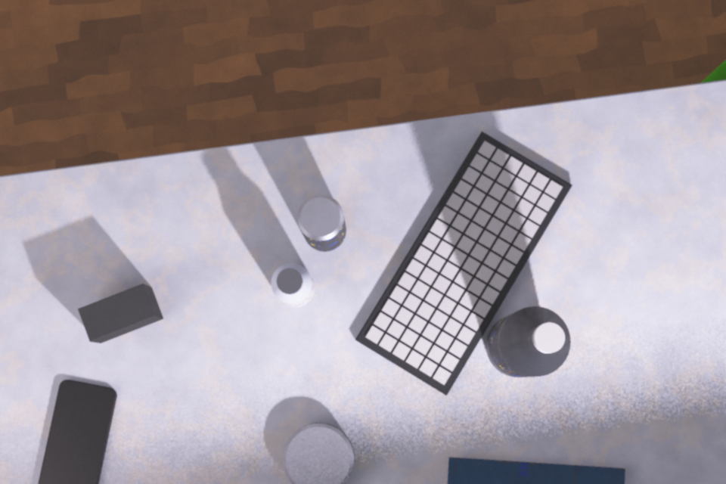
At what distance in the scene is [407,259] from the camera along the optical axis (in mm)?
1587

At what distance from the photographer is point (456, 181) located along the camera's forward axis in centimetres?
159.6

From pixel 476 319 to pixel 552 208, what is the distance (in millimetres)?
166

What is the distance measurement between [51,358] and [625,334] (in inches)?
27.68

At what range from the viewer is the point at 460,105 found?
8.328 ft

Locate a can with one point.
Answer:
[322, 222]

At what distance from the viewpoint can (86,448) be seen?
5.156ft

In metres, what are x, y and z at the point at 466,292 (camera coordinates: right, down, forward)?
(0.125, 0.061, 1.579)

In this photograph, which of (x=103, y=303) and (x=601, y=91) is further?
(x=601, y=91)

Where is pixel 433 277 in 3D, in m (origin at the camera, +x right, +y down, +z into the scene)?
(0.086, 0.044, 1.581)

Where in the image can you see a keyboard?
[463,263]

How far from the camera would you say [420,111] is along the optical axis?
2.538 metres

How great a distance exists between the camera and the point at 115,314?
1.533 meters

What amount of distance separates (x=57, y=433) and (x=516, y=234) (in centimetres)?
60.8

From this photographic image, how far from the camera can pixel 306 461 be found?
5.055 ft

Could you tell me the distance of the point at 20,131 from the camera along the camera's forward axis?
2.541 metres

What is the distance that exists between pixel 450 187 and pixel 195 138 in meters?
1.045

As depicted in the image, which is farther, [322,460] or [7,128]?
[7,128]
